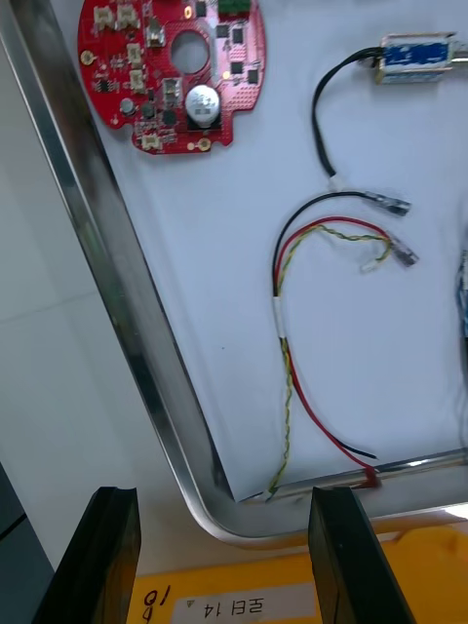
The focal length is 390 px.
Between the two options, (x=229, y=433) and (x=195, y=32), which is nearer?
(x=195, y=32)

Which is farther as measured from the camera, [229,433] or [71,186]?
[229,433]

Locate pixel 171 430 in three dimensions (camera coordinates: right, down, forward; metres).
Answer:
(-0.030, 0.066, 0.212)

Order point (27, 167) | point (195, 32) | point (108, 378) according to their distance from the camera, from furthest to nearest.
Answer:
point (108, 378)
point (27, 167)
point (195, 32)

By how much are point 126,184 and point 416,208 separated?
15.3 cm

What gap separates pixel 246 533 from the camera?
0.227m

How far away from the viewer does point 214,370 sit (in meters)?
0.231

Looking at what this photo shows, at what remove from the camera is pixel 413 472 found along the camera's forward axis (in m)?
0.224

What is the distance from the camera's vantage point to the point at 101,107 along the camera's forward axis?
0.625 ft

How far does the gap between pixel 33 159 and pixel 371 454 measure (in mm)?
262

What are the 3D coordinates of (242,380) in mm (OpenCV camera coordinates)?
(10, 41, 230)

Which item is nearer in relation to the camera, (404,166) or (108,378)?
(404,166)

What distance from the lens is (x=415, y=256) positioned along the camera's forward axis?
19.8 cm

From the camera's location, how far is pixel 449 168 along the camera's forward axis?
0.188 m

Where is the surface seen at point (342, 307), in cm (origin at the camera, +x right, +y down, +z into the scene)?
(6.4, -0.2, 21.1)

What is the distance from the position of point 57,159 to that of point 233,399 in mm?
160

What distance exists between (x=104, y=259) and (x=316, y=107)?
0.129 meters

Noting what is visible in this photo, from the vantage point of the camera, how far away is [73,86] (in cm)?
19.4

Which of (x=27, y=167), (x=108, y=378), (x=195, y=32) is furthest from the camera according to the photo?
(x=108, y=378)

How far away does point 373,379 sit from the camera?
8.62 inches

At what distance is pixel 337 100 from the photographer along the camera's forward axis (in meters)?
0.186

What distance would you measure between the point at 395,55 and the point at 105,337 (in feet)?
0.688

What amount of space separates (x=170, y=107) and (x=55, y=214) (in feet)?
0.295
